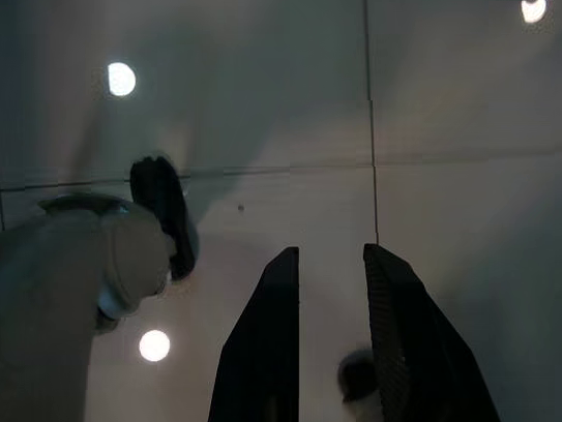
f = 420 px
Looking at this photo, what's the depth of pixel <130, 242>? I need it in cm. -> 32.0 cm.
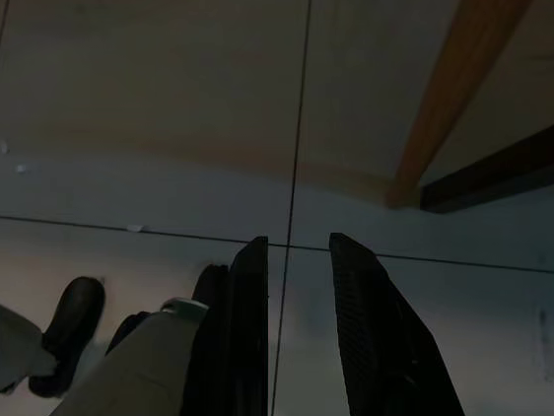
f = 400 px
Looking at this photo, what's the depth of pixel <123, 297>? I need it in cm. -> 64.4 cm.
